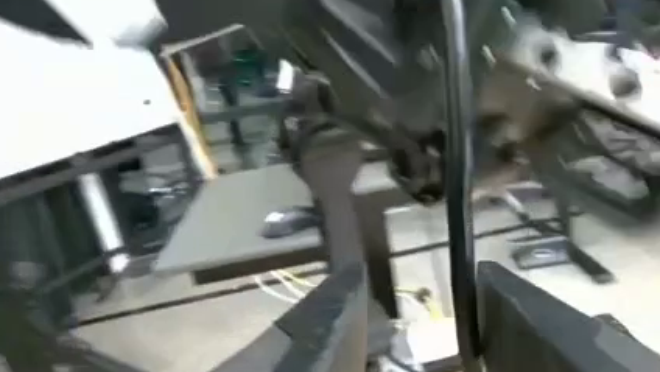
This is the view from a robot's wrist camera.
From the camera's point of view, is the spot at (603, 78) or the spot at (42, 161) farther away? Answer in a sentence.
From the camera's viewpoint, the farther of the spot at (42, 161) and the spot at (603, 78) is the spot at (42, 161).
From the camera's point of view, is the spot at (629, 280) or the spot at (582, 101) farther away? Answer in a sentence.
From the camera's viewpoint, the farther of the spot at (582, 101) and the spot at (629, 280) is the spot at (629, 280).
From the camera's point of view, is the spot at (607, 86) or the spot at (221, 357) farther away? Answer in a sentence.
From the camera's viewpoint, the farther of the spot at (221, 357) and the spot at (607, 86) is the spot at (221, 357).
distance the spot at (92, 238) and the spot at (603, 78)
Answer in a sentence.
A string stretched from the spot at (92, 238) to the spot at (603, 78) would measure 3.23 meters.
For this image, determine the depth of the spot at (92, 238). Answer in a sentence.
From the lens, the spot at (92, 238) is about 3.00 meters away.
Estimate, in the real 3D scene, the distance from the spot at (607, 86) to the spot at (42, 161). Answer in a sentence.
A string stretched from the spot at (607, 86) to the spot at (42, 161) would measure 2.81 meters.
